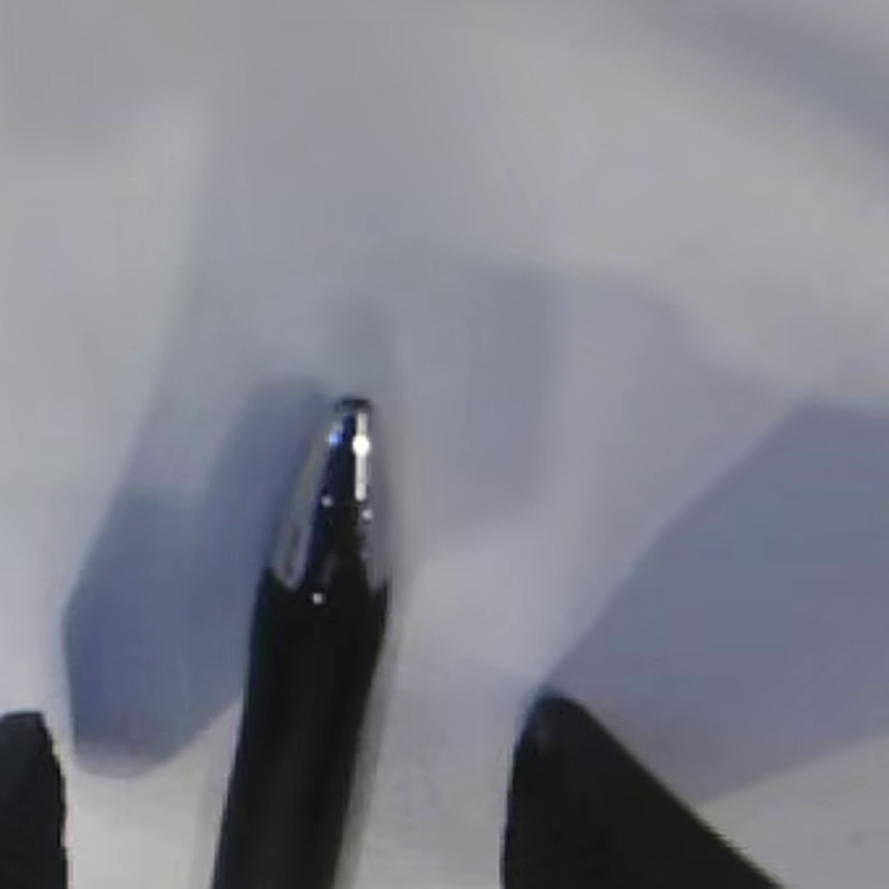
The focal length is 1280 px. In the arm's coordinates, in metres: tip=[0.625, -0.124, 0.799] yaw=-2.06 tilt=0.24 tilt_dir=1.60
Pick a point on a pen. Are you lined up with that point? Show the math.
Pen: at (320, 610)
Spot straight below the gripper: (280, 744)
Offset right in the picture ≈ 0.004 m
Offset up in the picture ≈ 0.019 m
Picture right, in the arm's axes = (cos(yaw), sin(yaw)) = (cos(-2.06), sin(-2.06)) = (-0.470, -0.883)
Picture up, in the arm's axes = (-sin(yaw), cos(yaw)) = (0.883, -0.470)
Move = offset right × picture right + offset up × picture up = 0.004 × (-0.470, -0.883) + 0.019 × (0.883, -0.470) = (0.015, -0.012) m
New position = tip + move = (0.625, -0.124) + (0.015, -0.012) = (0.640, -0.136) m
Distance to move = √(0.015² + (-0.012)²) = 0.019 m
Lined up (within 0.02 m)? 0.019 < 0.02, so yes
